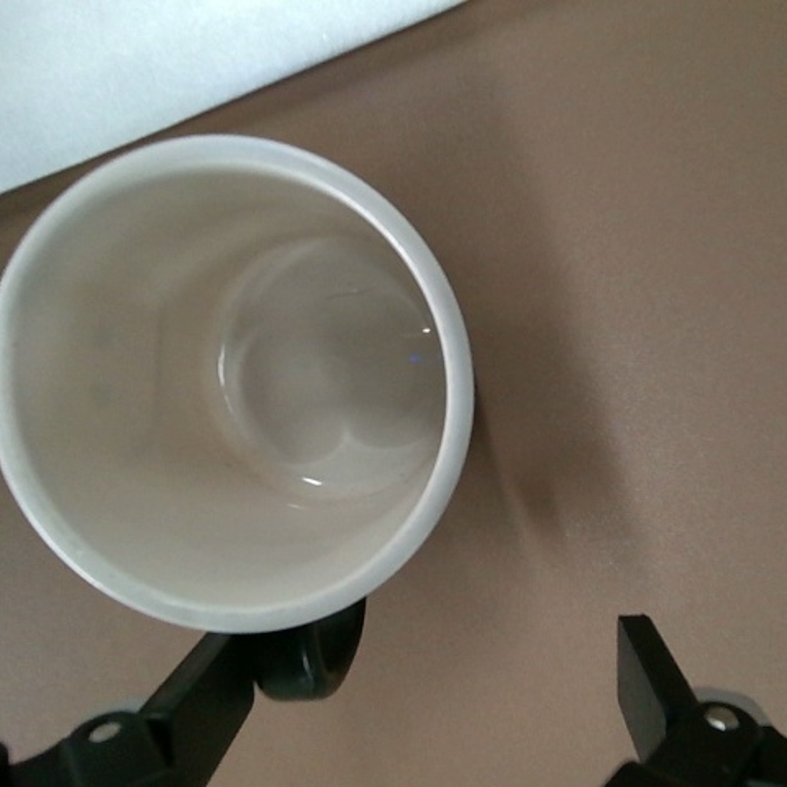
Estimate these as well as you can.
Q1. Camera distance of the cup?
Options: 40 cm | 20 cm | 11 cm | 5 cm
A1. 20 cm

Q2. Set the gripper width for the cup: how wide is it?
Options: 10 cm | 6 cm
A2. 10 cm

